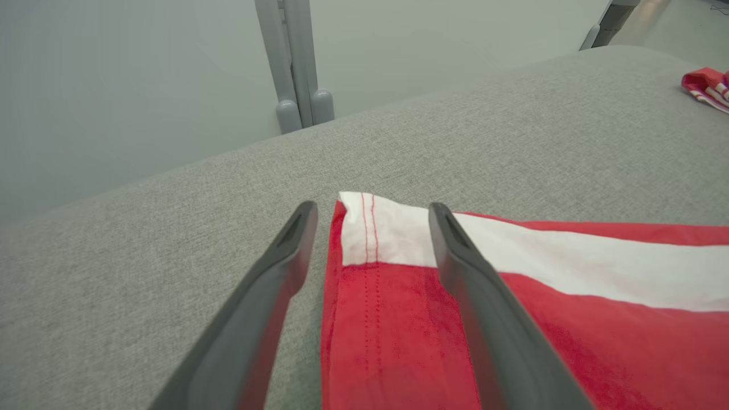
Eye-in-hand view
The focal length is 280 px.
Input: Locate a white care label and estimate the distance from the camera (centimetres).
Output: There isn't a white care label in this view.
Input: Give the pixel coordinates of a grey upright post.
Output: column 298, row 67
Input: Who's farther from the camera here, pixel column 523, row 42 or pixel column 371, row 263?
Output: Pixel column 523, row 42 is the more distant one.
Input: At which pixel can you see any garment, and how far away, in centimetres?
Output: column 398, row 329, 10.9 cm
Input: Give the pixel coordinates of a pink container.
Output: I can't spot any pink container.
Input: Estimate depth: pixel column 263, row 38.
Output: 40.5 cm or so.
